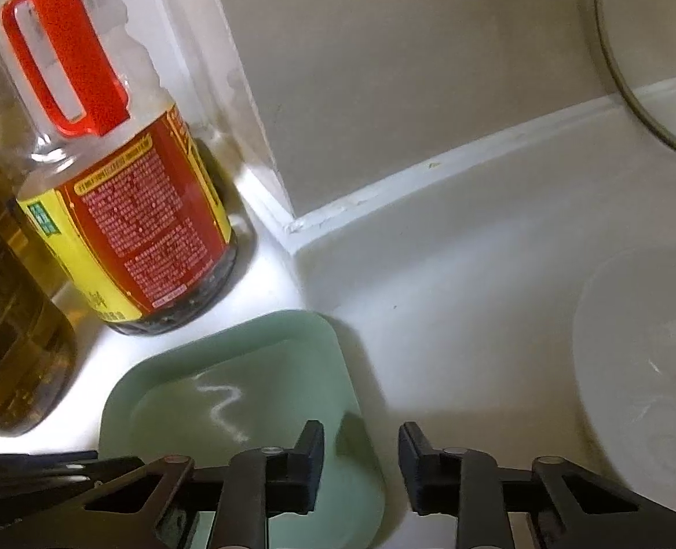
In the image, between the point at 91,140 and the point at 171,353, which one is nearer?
the point at 91,140

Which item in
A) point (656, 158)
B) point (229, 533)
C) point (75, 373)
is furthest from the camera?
point (656, 158)

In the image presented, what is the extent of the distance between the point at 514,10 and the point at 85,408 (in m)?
0.342

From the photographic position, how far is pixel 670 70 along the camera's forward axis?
27.5 cm

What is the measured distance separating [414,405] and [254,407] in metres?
0.077

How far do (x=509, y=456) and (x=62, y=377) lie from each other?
0.904ft

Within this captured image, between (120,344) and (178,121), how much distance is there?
15.1 centimetres

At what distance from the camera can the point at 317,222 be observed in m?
0.207

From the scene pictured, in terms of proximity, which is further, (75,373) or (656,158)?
(656,158)

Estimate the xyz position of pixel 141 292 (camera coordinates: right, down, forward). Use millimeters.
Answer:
(-114, 8, 233)

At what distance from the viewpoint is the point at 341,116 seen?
18.7 centimetres

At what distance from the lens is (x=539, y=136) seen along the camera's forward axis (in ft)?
0.760

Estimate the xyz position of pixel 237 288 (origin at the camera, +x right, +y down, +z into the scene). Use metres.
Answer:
(-0.065, 0.008, 0.276)

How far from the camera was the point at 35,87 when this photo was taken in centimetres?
16.4

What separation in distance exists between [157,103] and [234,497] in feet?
0.675

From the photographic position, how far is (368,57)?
0.576ft

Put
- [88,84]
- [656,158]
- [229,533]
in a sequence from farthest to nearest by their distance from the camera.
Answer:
1. [656,158]
2. [88,84]
3. [229,533]

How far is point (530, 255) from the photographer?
0.770 ft

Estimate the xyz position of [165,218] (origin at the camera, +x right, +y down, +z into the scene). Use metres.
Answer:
(-0.093, -0.032, 0.222)

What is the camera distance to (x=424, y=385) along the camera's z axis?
0.624 feet

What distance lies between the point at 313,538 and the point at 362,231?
14.0 cm

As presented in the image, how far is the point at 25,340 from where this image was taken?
0.733 feet

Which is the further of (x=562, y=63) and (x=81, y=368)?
(x=81, y=368)
